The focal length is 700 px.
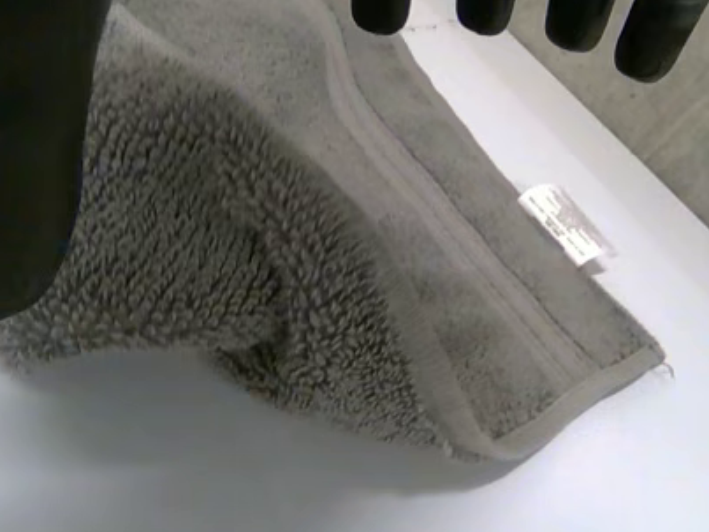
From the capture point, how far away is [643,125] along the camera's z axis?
2.071 ft

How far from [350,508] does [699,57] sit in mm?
551

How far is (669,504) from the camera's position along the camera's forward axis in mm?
301

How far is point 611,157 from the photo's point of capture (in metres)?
0.589

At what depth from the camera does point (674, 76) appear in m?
0.608

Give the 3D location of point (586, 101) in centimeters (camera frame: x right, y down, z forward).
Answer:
(22.7, -16.1, 66.6)

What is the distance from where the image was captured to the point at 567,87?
0.677m

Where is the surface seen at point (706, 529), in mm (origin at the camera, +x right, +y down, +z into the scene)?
(155, 116, 304)

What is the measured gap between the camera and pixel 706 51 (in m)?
0.590

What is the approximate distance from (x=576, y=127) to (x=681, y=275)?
174 millimetres

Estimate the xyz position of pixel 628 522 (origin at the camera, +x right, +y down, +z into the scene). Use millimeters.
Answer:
(110, 102, 278)

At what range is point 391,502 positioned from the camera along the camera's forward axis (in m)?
0.223

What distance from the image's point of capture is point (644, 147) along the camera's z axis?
0.631 m

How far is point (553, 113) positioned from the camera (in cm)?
58.9
